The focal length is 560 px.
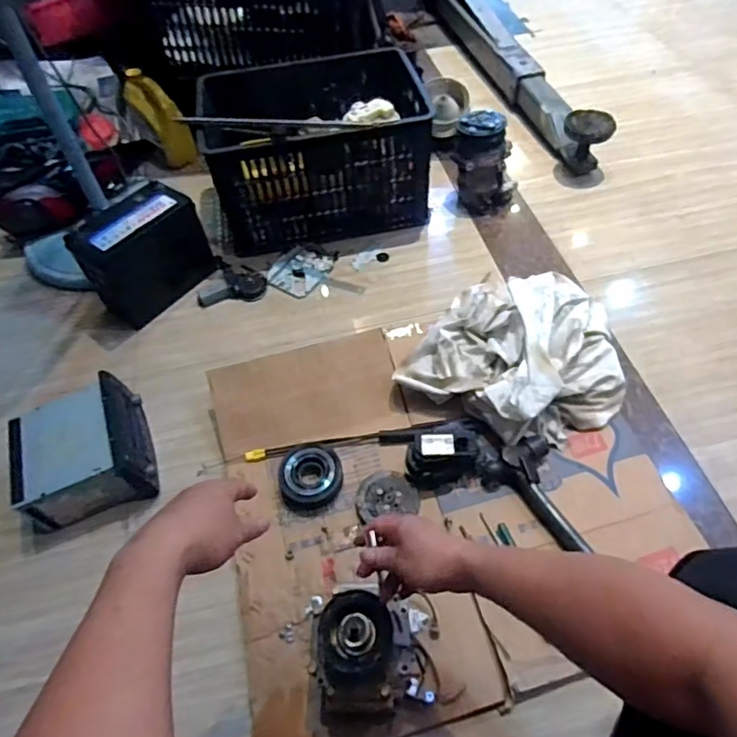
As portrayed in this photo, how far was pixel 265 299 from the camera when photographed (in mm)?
1239

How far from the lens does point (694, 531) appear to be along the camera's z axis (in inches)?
33.93

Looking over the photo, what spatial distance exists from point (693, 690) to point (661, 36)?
2318mm

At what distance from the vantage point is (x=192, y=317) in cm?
123.2

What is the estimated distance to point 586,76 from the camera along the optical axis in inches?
73.70

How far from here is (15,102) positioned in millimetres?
1554

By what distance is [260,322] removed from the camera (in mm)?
1201

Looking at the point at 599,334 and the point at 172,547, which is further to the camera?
the point at 599,334

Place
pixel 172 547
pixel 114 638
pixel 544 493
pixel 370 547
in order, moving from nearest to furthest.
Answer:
pixel 114 638 → pixel 172 547 → pixel 370 547 → pixel 544 493

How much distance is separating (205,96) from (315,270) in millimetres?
500

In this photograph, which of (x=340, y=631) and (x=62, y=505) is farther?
(x=62, y=505)

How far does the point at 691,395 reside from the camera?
99.7 cm

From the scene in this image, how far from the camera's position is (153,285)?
4.003 ft

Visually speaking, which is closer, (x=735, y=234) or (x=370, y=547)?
(x=370, y=547)

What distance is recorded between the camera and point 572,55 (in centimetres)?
191.9

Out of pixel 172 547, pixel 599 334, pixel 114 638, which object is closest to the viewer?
pixel 114 638

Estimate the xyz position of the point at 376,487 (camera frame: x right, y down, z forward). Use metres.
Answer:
(0.014, 0.195, 0.927)

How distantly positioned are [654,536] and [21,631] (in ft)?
3.137

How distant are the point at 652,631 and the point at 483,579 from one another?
0.162 m

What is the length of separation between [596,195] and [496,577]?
1.220m

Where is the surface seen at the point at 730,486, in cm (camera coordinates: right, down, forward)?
(60.3, 19.6, 92.2)

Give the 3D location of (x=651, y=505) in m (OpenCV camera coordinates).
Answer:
(0.450, 0.218, 0.887)

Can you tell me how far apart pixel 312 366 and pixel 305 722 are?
0.543 meters
